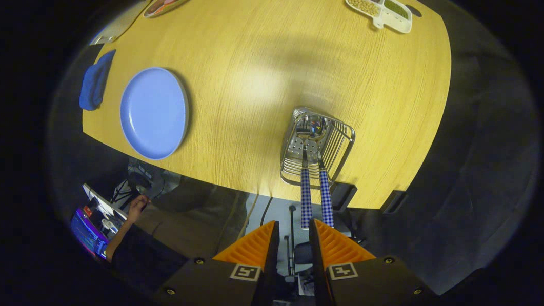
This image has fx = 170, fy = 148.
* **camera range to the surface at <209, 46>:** 0.237 meters.
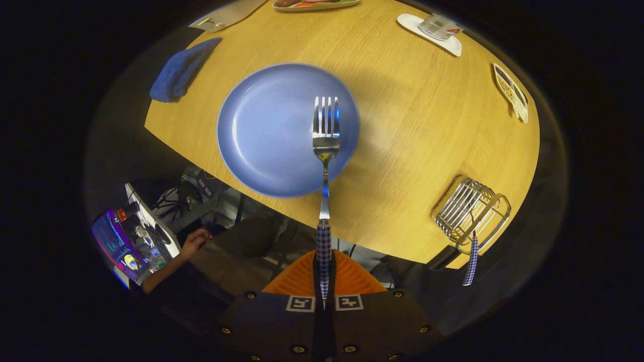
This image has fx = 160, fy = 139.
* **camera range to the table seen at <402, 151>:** 0.212 meters.
